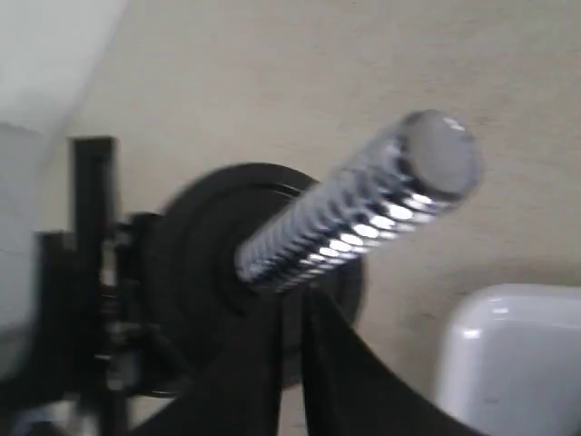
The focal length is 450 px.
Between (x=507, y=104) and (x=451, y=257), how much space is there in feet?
0.307

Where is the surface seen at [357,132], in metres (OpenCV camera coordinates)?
(0.050, -0.049, 0.327)

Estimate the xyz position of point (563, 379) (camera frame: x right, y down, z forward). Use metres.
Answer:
(0.122, 0.080, 0.200)

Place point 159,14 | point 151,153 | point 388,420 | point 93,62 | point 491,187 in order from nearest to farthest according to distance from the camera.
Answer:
point 388,420 → point 491,187 → point 151,153 → point 159,14 → point 93,62

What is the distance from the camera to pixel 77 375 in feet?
0.581

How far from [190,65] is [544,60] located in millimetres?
388

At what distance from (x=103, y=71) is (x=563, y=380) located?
72.0cm

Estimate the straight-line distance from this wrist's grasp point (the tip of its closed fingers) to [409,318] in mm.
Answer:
155

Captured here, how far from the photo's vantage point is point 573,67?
0.790ft

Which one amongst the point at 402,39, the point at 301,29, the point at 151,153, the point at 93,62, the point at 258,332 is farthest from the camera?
the point at 93,62

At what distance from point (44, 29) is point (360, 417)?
744 millimetres

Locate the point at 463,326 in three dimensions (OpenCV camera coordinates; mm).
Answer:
(87, 64, 226)

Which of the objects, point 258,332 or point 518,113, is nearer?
point 258,332

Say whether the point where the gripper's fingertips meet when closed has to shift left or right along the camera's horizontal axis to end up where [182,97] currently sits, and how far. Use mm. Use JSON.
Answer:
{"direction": "left", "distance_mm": 124}

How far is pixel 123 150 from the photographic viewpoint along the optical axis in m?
0.579

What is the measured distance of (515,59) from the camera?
0.867 feet

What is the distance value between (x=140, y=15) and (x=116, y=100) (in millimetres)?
141

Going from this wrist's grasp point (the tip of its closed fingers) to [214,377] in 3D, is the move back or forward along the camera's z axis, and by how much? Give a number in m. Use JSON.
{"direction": "back", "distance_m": 0.044}

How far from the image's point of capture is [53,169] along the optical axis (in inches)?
27.79

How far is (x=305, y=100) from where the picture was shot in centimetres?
37.6

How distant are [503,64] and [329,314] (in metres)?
0.232

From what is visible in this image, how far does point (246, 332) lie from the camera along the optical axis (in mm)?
93

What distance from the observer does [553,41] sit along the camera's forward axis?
0.827 feet

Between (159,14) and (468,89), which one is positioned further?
(159,14)

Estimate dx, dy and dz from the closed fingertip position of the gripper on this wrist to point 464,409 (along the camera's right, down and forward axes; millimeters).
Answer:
(83, 68, 98)

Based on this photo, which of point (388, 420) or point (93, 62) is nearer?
point (388, 420)

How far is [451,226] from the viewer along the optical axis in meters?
0.257
